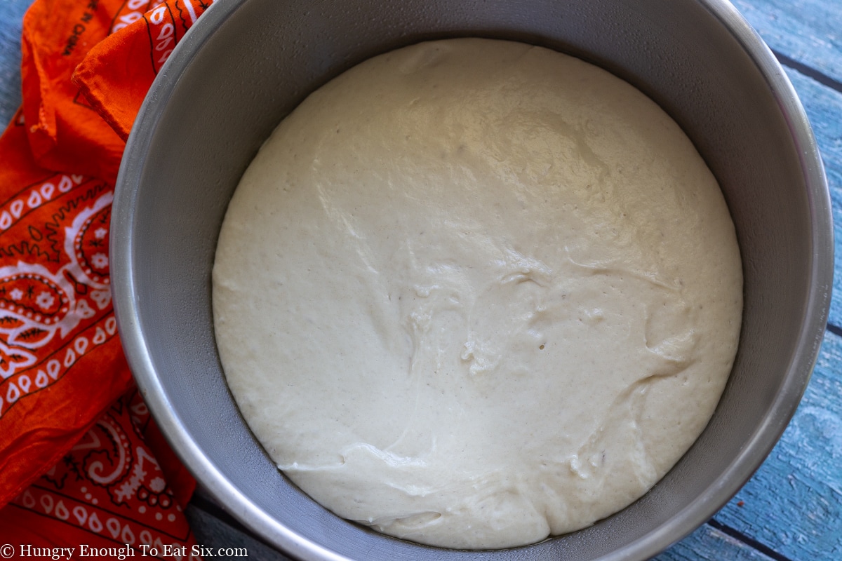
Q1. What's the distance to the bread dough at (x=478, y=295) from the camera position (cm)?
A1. Maybe 32.3 cm.

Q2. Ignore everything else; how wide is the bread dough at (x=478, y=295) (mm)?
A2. Something like 195 mm.

